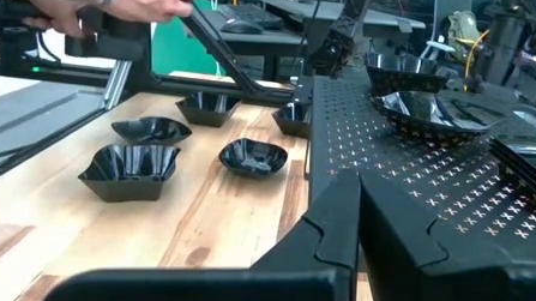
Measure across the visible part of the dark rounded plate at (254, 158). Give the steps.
Real size ~ 8.3 cm
Edge pixels: (220, 151), (284, 165)
Apparent size = sqrt((284 - 220)**2 + (165 - 151)**2) = 66 px
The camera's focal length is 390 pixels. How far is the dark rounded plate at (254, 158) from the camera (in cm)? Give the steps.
Distance = focal length * real size / apparent size = 390 * 8.3 / 66 = 49.0 cm
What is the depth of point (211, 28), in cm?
74.6
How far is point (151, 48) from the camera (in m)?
0.748
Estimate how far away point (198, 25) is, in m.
0.712
